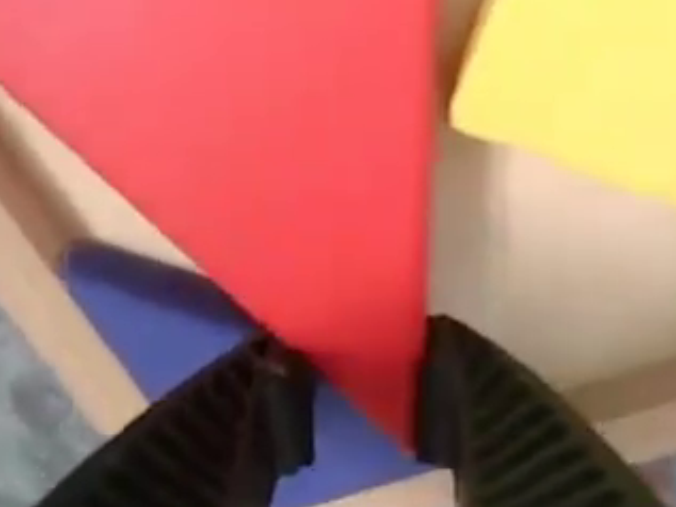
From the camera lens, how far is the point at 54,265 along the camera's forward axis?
0.124m

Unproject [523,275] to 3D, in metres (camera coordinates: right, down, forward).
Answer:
(0.024, 0.003, 0.123)

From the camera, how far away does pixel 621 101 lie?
10.3 centimetres

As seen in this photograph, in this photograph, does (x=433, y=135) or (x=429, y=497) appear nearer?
(x=433, y=135)

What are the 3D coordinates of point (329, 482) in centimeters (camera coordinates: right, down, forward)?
(-0.1, 3.3, 14.0)

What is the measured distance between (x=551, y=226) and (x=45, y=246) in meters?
0.063

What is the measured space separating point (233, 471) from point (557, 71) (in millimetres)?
54

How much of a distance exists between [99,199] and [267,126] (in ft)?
0.096

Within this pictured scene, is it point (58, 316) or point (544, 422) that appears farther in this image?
point (58, 316)

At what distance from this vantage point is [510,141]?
0.352 feet

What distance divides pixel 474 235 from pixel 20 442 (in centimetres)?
7.4

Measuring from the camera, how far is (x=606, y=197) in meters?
0.115

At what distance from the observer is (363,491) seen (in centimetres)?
14.1

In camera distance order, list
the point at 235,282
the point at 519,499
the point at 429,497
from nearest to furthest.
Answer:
the point at 519,499, the point at 235,282, the point at 429,497

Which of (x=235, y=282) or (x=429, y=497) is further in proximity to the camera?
(x=429, y=497)

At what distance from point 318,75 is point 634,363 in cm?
6.0

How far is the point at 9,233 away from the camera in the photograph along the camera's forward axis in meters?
0.121

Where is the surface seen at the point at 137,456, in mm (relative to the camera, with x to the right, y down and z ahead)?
(-20, 20, 99)

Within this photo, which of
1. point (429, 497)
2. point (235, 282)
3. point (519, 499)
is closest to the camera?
point (519, 499)

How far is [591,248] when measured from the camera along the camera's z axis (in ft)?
0.391

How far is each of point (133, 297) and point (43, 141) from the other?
22 millimetres

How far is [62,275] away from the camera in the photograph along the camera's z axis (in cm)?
12.4

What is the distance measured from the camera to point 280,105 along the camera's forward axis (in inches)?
4.12
